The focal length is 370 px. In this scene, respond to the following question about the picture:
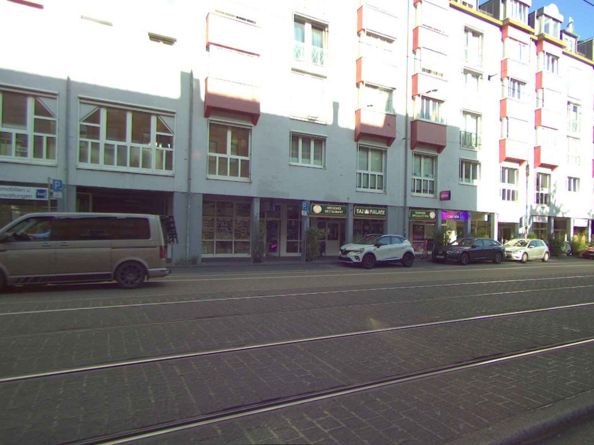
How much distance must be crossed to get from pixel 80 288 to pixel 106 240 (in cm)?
124

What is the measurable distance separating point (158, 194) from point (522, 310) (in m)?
18.9

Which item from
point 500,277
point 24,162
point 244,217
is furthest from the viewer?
point 244,217

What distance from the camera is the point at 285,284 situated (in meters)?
9.83

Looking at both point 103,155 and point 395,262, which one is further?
point 395,262

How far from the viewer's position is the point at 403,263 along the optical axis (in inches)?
744

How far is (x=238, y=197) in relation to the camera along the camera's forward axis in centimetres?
2029

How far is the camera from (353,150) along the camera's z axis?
2042cm

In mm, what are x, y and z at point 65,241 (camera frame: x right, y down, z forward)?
(-5538, 440, 8516)

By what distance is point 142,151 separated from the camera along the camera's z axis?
15.2 metres

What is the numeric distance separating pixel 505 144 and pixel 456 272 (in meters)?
16.2

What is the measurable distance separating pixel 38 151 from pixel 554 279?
18.5m

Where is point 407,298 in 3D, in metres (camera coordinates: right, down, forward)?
(2.27, 1.51, 7.63)

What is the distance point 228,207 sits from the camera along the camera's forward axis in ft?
65.9

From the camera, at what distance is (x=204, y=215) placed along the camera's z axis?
63.7 feet

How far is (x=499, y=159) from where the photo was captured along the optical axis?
2640 centimetres

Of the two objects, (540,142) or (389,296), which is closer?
(389,296)

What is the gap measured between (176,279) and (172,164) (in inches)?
269

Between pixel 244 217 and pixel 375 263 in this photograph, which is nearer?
pixel 375 263

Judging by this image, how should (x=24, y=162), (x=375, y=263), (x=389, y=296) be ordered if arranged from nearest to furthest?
(x=389, y=296)
(x=24, y=162)
(x=375, y=263)

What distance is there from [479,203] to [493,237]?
2776 mm

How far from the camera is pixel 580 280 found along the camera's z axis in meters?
11.8

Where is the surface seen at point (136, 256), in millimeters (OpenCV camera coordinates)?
(-4102, 845, 9192)
